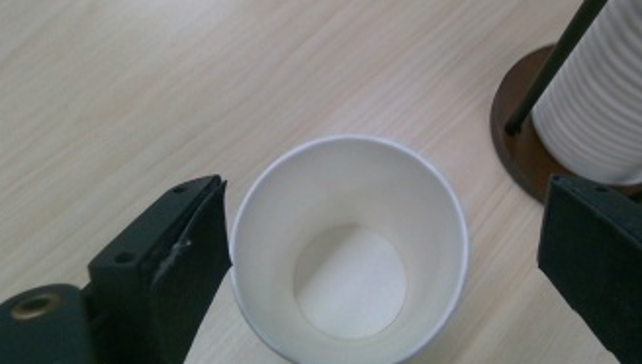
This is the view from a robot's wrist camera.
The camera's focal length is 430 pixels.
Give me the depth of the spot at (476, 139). The camera is 226 mm from the spot at (476, 139).
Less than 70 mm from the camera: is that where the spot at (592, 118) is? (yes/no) No
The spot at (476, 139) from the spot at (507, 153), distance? About 20 mm.
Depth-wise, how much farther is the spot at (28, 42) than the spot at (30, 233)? The spot at (28, 42) is 47 mm farther back.
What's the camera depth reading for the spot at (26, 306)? It's roughly 65 mm from the lens.
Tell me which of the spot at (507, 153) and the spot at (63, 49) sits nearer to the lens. The closer one is the spot at (507, 153).
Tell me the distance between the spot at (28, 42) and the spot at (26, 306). That's roughly 271 mm.
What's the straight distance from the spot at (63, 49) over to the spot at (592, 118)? Looks like 295 mm.
